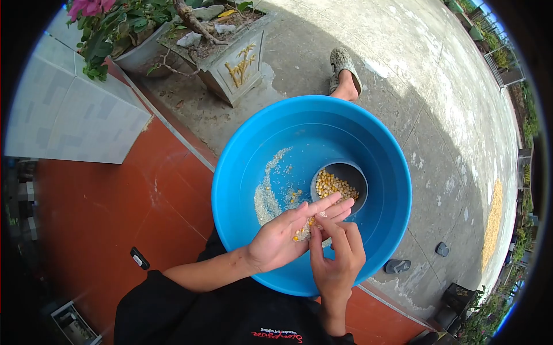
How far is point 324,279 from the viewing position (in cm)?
22.8

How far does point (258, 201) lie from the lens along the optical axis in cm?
43.8

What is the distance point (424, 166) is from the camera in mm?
876

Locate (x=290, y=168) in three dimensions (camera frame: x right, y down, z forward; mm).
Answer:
(39, -20, 438)

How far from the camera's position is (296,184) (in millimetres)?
432

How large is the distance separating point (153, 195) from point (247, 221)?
42.1 cm

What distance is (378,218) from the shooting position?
1.121 feet

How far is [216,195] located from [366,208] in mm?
347

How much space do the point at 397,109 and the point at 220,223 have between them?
1.154 m

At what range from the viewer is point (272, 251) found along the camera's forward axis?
0.240 meters

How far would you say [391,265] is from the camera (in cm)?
84.4

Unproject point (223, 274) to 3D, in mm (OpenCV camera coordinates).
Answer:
(-89, 171, 267)

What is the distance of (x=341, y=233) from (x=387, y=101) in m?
1.035

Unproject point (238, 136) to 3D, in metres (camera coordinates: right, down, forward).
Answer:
(-0.067, -0.074, 0.318)

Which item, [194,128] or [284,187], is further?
[194,128]

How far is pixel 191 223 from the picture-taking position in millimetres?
556

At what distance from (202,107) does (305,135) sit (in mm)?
670

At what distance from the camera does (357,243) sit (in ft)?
0.734

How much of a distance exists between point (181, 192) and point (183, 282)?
353mm
